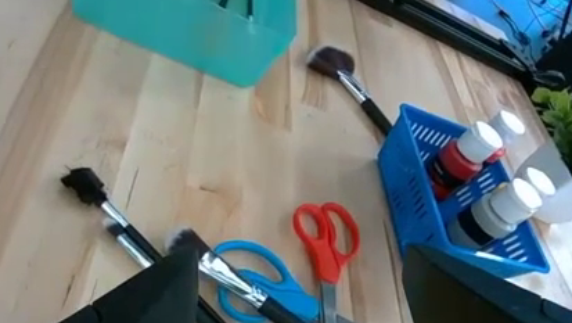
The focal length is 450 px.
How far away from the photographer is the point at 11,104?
0.292 m

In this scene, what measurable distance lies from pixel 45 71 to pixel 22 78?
1.7 cm

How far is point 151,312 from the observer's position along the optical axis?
0.072 metres

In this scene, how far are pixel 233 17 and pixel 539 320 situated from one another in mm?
333

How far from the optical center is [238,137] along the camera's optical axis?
0.374 meters

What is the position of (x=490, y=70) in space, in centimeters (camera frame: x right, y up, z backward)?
(33.0, 14.6, -75.4)

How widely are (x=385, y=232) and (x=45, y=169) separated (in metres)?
0.265

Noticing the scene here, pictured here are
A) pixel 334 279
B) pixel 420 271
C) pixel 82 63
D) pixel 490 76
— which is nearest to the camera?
pixel 420 271

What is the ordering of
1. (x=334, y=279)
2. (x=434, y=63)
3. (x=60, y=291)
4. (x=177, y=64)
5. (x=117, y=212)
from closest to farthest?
(x=60, y=291), (x=117, y=212), (x=334, y=279), (x=177, y=64), (x=434, y=63)

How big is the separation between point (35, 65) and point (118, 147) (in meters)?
0.086

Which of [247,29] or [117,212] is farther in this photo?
[247,29]

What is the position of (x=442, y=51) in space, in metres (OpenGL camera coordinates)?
(0.234, 0.163, -0.701)

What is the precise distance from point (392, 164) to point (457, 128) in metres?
0.081

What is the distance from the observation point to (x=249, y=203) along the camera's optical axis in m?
0.336

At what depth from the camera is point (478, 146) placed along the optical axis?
14.03 inches

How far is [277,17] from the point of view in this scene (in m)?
0.455

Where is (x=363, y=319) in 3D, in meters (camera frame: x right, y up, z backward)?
(0.055, -0.112, -0.317)

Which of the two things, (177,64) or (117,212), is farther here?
(177,64)

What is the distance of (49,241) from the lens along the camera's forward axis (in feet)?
0.812

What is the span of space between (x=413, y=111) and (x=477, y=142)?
3.05 inches

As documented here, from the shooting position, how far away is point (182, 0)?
13.93 inches

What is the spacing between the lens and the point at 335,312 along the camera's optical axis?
11.69 inches
